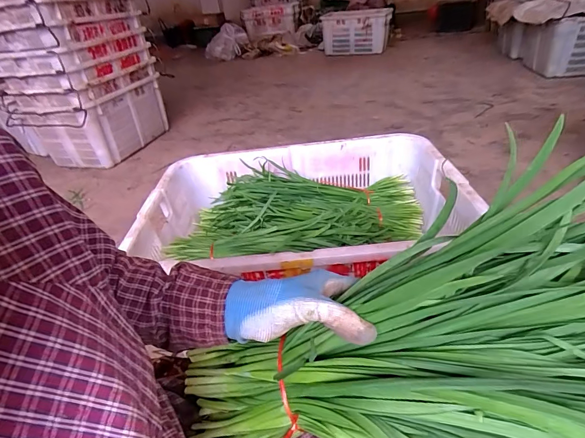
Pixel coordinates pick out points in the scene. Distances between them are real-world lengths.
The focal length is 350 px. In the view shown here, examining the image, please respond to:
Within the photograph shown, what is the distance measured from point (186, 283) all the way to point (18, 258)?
0.521ft

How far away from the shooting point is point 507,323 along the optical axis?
254 millimetres

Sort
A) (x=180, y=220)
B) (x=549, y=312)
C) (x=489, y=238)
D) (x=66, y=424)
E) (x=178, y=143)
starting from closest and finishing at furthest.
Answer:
(x=66, y=424) < (x=549, y=312) < (x=489, y=238) < (x=180, y=220) < (x=178, y=143)

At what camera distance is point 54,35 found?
1.23 meters

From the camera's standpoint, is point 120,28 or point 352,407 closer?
point 352,407

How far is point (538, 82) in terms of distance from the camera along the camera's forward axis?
2.01 m

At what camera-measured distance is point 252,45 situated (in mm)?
2626

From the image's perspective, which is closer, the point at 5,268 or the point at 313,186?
the point at 5,268

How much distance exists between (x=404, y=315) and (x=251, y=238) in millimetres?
475

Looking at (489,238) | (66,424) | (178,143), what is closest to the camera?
(66,424)

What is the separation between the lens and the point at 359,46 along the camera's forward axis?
2599 mm

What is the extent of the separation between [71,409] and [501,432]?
25.7 cm

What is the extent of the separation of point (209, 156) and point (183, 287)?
613 millimetres

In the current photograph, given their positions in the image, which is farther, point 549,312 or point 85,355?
point 549,312

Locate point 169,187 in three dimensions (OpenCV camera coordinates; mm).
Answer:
(-284, -72, 808)

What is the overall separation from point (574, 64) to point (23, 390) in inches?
114.34

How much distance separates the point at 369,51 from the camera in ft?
8.64

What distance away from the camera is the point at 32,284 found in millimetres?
191

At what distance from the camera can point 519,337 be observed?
248mm

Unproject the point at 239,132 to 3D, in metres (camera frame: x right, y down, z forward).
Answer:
(-0.269, -0.441, 1.790)

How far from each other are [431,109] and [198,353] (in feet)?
6.14

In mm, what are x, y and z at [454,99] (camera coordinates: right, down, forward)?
(930, -685, 2016)

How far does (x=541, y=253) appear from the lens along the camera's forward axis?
0.820ft
